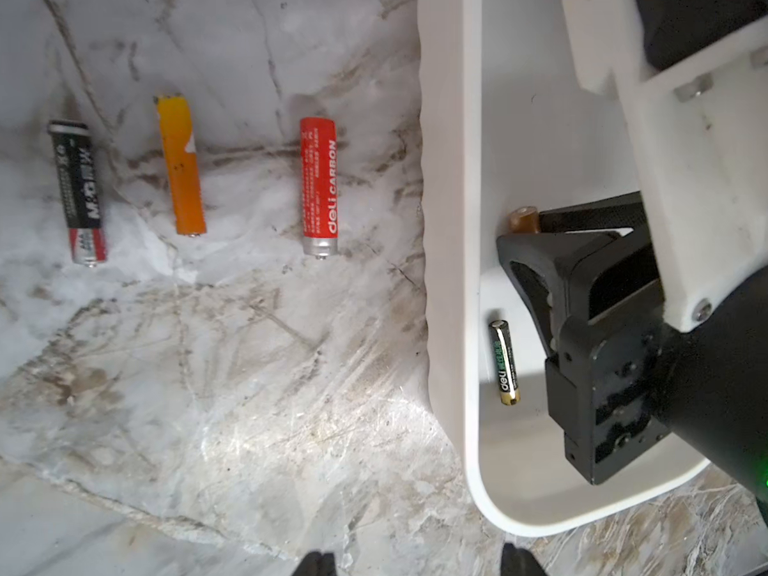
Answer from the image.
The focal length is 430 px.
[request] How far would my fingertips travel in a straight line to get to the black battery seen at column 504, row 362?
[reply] 13.7cm
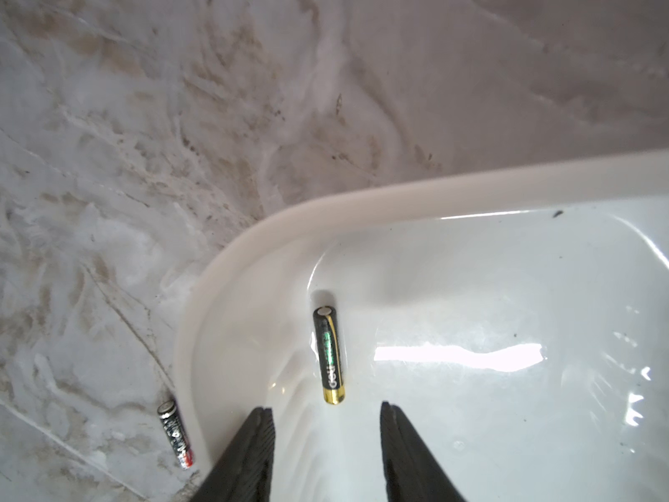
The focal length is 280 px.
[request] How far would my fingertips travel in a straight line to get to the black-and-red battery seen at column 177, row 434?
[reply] 13.1cm
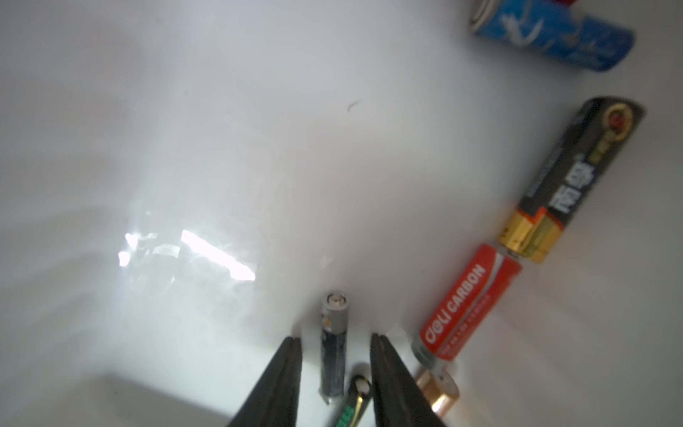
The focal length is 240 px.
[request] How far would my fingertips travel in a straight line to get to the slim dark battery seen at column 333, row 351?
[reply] 0.6cm
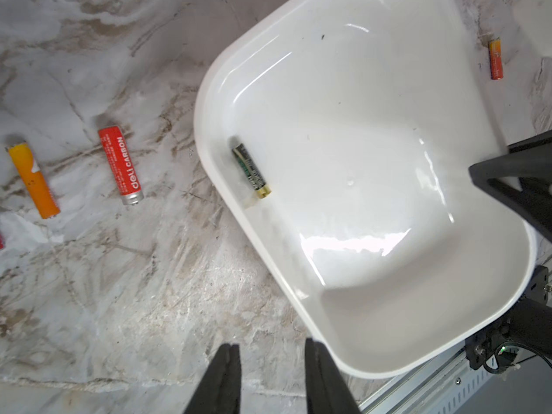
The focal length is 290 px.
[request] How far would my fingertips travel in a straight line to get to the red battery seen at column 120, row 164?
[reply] 15.2cm
